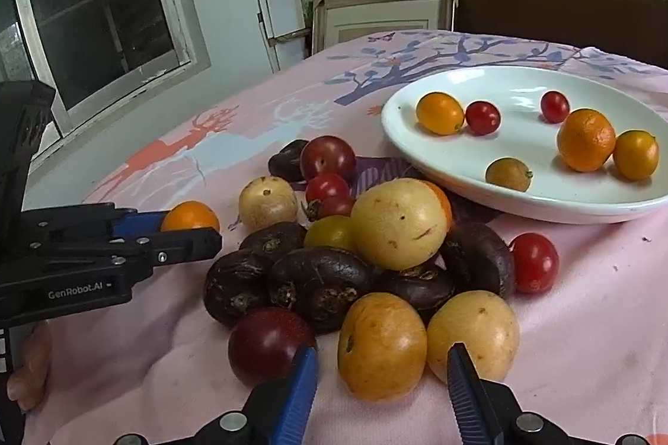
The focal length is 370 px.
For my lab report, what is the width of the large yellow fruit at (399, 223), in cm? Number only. 4.1
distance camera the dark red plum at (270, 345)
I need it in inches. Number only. 5.4
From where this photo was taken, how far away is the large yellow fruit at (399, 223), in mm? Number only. 151
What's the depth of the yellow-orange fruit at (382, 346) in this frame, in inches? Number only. 5.0
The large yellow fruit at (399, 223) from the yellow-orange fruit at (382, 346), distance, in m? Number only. 0.052
